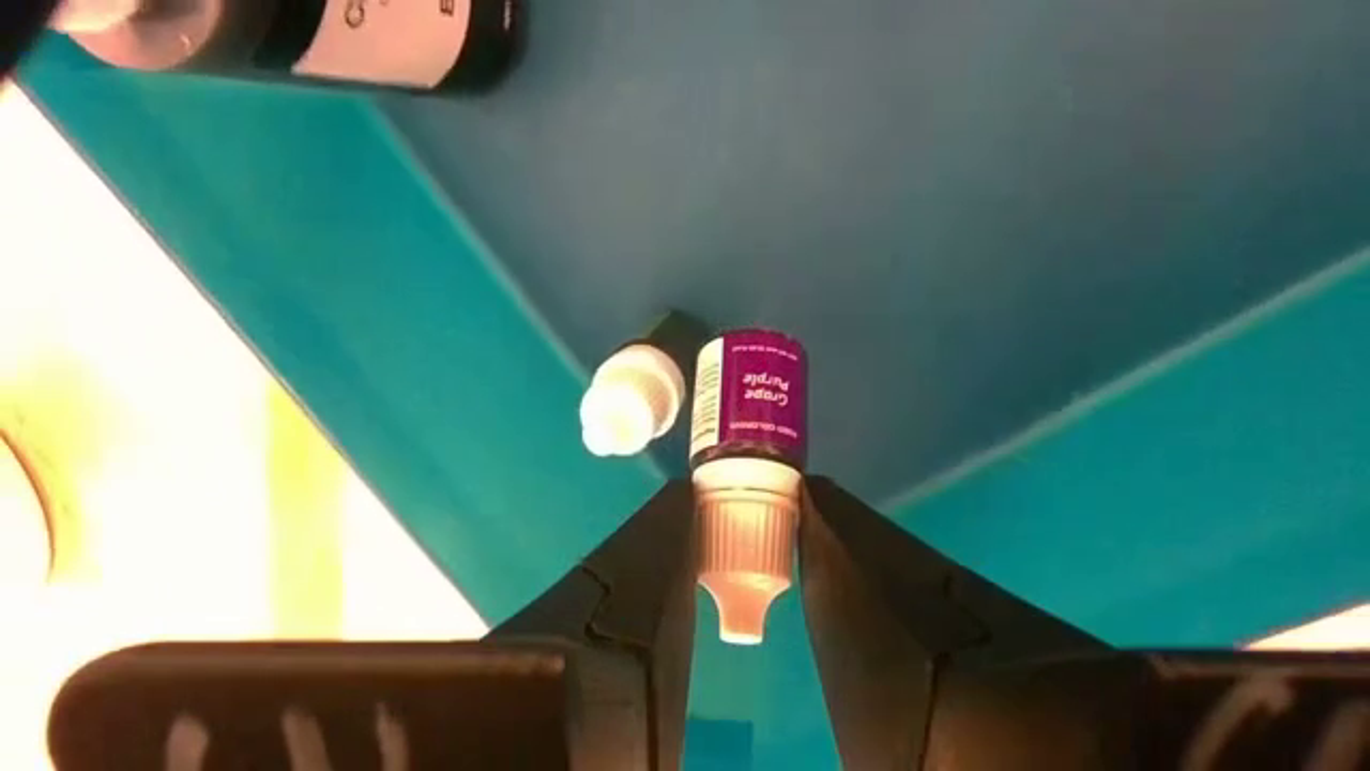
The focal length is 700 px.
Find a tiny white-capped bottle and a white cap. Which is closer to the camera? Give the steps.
Tiny white-capped bottle: pixel (750, 425), depth ~ 10.2 cm
White cap: pixel (634, 395), depth ~ 12.3 cm
Compare the depths: 10.2 < 12.3
Closer: tiny white-capped bottle
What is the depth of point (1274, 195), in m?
0.125
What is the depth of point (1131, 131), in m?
0.127
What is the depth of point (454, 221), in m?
0.164
